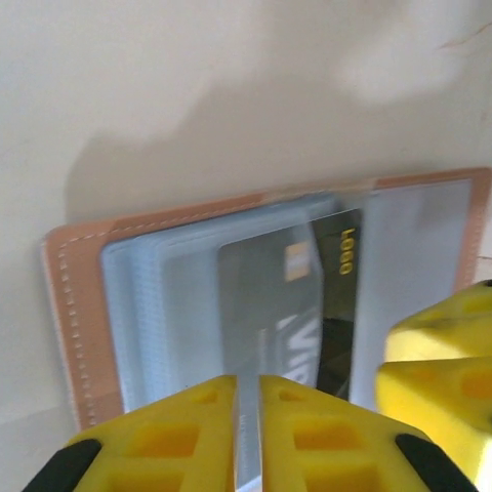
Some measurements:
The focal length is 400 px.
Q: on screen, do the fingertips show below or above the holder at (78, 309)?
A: below
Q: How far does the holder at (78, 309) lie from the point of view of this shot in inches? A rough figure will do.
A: 4 in
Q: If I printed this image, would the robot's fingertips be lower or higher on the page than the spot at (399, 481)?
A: higher
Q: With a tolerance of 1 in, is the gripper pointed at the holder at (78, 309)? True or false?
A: false
